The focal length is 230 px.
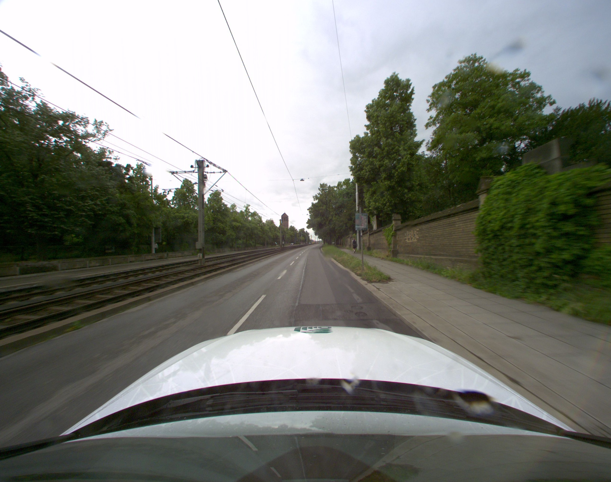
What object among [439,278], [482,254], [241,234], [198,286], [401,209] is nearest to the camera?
[482,254]

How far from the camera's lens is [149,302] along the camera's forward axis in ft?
20.7

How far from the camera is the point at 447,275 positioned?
7.87 m

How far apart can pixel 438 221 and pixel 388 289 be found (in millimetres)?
4599

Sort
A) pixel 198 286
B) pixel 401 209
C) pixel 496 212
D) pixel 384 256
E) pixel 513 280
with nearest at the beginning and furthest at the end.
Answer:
pixel 513 280 < pixel 496 212 < pixel 198 286 < pixel 384 256 < pixel 401 209

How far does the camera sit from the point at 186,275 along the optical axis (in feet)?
41.2

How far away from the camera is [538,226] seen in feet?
15.7

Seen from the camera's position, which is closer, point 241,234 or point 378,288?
point 378,288

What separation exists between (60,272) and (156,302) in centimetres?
1849

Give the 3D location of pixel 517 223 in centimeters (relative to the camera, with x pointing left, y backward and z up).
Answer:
(-473, -520, 35)

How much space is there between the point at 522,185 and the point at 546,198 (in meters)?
1.00

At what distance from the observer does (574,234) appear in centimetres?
415

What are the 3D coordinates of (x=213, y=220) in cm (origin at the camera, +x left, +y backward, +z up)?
(1966, -4661, 389)

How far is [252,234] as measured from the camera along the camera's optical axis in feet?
223

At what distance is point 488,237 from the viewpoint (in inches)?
241

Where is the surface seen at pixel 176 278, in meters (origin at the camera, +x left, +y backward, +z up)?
(6.62, -11.39, -1.90)

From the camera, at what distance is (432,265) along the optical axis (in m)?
9.60

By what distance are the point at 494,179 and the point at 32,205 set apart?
2810cm

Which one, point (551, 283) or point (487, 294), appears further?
point (487, 294)

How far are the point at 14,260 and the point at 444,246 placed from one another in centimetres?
3280

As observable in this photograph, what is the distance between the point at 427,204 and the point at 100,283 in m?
29.5

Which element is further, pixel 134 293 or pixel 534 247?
pixel 134 293

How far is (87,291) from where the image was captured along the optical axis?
801 cm
